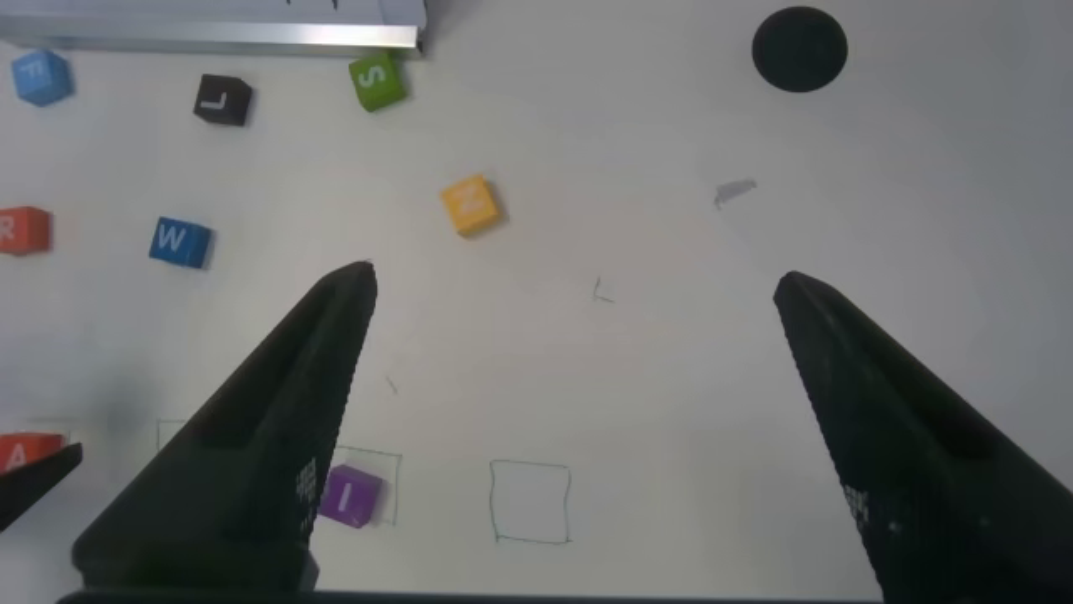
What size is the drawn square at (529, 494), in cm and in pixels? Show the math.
True span ≈ 4.7 cm
Edge pixels: (528, 540), (530, 463)
Span in the image = √((530 − 528)² + (540 − 463)²) = 77 px
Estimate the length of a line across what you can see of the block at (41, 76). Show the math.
True span ≈ 3.5 cm
Edge pixels: (36, 53), (48, 103)
Span in the image = √((48 − 36)² + (103 − 53)²) = 51 px
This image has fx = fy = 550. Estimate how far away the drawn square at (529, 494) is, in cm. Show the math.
Depth = focal length × true span ÷ span in the image = 550 × 4.7 ÷ 77 = 33.6 cm
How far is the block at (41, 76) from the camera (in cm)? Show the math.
Depth = focal length × true span ÷ span in the image = 550 × 3.5 ÷ 51 = 37.7 cm
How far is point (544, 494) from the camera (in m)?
0.337
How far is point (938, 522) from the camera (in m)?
0.073
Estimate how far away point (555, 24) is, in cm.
36.9
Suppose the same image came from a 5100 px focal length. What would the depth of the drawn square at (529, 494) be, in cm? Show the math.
Depth = focal length × true span ÷ span in the image = 5100 × 4.7 ÷ 77 = 311.3 cm
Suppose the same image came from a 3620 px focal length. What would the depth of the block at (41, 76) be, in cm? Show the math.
Depth = focal length × true span ÷ span in the image = 3620 × 3.5 ÷ 51 = 248.4 cm
